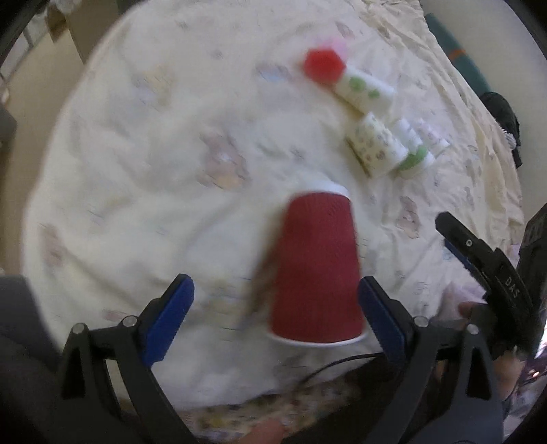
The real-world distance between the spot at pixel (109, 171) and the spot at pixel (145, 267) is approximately 10.3 centimeters.
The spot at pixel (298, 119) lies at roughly 24.5 centimeters from the camera.
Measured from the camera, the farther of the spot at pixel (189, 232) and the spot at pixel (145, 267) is the spot at pixel (189, 232).
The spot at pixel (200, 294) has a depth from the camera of 15.8 centimeters.
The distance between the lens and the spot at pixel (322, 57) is 23.0 centimeters.
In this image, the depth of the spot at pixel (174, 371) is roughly 13.9 centimeters.
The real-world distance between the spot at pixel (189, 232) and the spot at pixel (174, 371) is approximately 13.3 centimeters.
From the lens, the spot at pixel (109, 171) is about 15.2 centimeters away.
